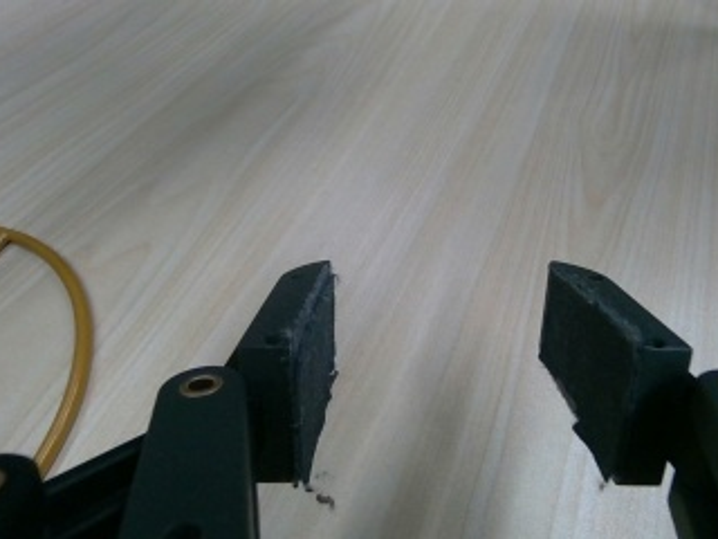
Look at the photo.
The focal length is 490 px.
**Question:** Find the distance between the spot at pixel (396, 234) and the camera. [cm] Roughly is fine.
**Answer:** 20 cm

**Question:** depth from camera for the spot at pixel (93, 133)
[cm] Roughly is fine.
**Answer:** 25 cm

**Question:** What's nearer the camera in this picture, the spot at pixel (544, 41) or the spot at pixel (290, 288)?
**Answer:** The spot at pixel (290, 288)

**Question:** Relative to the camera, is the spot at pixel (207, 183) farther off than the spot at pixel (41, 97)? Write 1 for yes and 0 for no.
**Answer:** 0

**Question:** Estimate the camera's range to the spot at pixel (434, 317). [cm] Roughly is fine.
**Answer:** 18 cm

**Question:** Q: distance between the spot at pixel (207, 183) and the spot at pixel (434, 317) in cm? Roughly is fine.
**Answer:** 12 cm

